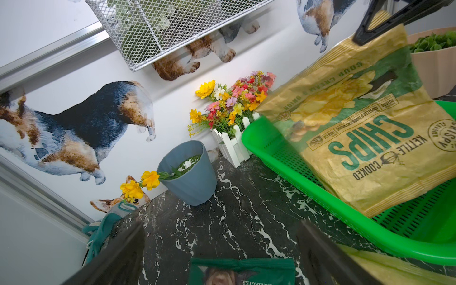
Query: Report the depth value at the dark green bag at (242, 271). Use inches. Use a full sentence.
Result: The image puts the dark green bag at (242, 271) at a depth of 10.5 inches.
Query: For the gripper to line up with the dark green bag at (242, 271), what vertical move in the gripper's frame is needed? Use inches. Use a full sentence.
Result: In the tool frame, the up-or-down offset from the tool line to the dark green bag at (242, 271) is 8.6 inches down.
Query: In which lateral direction, left or right, does the dark green bag at (242, 271) sit relative to the gripper? Use a full sentence.
Result: To grasp the dark green bag at (242, 271), the jaws have to slide right.
